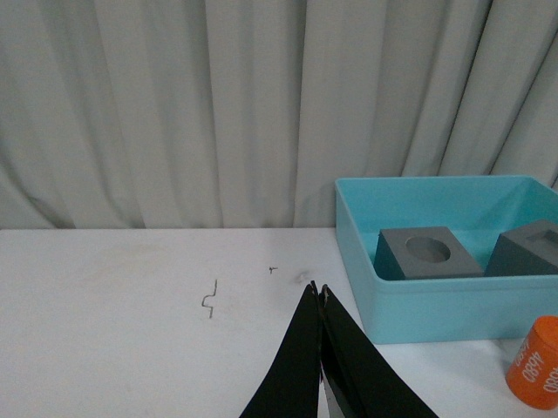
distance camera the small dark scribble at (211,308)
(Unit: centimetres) I'd estimate 44.8 cm.
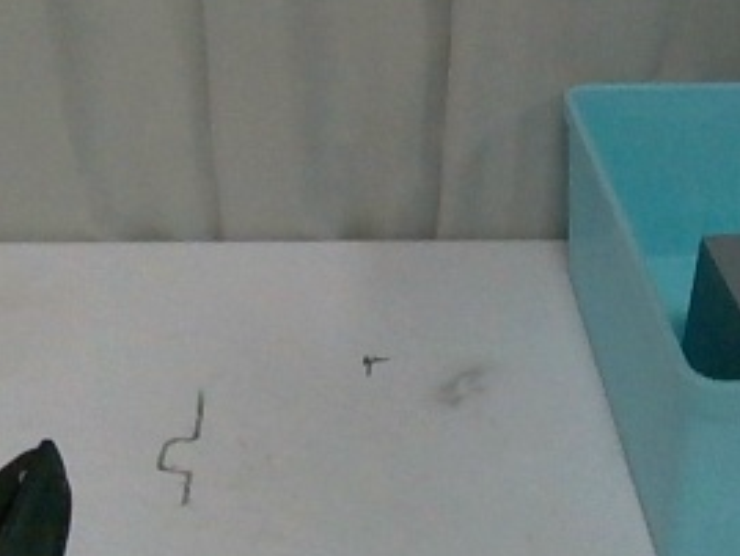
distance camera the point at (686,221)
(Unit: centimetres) I'd estimate 58.2 cm.
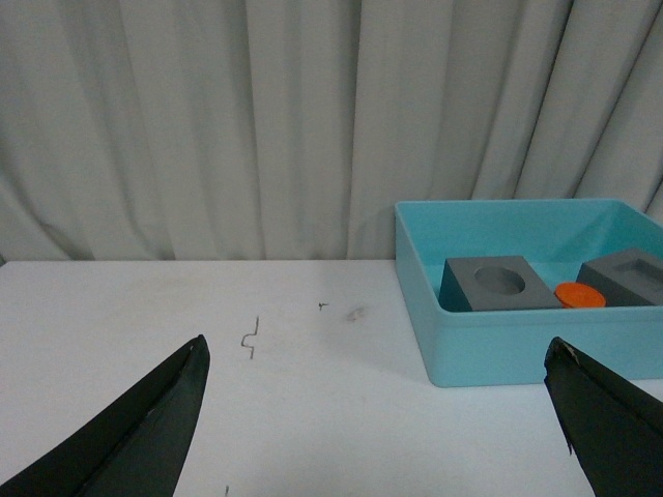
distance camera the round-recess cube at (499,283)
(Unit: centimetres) I'd estimate 43.8 cm.
